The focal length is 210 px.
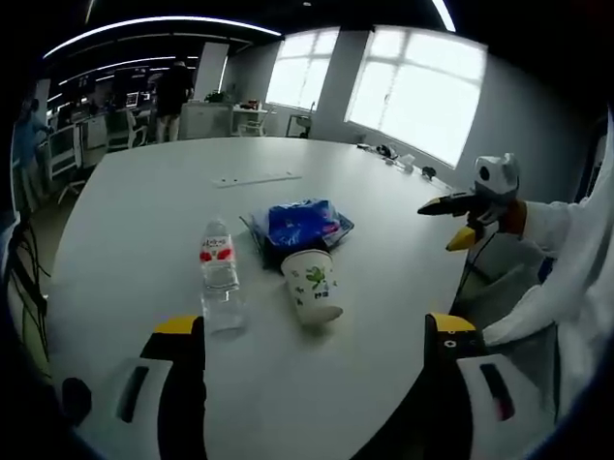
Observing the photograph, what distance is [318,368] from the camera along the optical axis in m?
0.20

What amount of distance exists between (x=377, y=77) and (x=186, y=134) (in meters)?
2.55

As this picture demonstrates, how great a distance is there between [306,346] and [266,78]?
17.154ft

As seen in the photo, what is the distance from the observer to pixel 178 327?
0.260 ft

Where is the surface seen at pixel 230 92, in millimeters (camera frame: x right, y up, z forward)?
(-2360, 4165, 4882)

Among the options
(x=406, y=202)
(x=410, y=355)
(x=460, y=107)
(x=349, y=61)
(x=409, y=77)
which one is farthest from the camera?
(x=349, y=61)

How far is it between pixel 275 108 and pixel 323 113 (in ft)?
4.66

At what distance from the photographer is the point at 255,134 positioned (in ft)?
8.42

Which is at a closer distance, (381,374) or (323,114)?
(381,374)

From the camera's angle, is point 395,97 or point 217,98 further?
point 217,98

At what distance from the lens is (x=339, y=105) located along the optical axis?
272.0 cm

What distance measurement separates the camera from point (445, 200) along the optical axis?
297 millimetres

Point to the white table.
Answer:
(134, 211)

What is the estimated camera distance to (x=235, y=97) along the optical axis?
4850 millimetres

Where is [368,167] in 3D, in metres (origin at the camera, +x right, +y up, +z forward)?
(0.346, 0.357, 1.082)

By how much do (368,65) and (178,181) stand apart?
10.220ft

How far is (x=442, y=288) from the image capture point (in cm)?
35.7

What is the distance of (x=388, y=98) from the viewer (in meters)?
2.18
